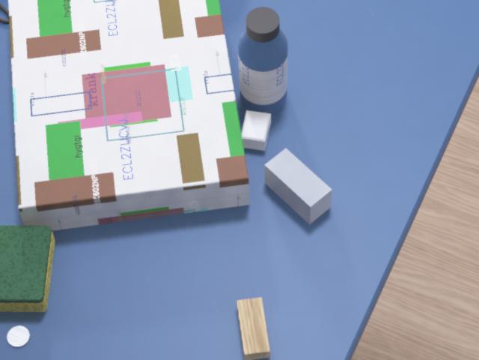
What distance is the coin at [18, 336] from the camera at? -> 1034 mm
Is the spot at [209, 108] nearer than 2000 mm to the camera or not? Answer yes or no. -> yes
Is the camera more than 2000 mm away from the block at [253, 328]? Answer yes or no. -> no
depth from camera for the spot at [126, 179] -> 1060 mm
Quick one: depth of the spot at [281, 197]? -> 1101 mm
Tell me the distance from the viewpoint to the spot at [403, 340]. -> 1755 mm
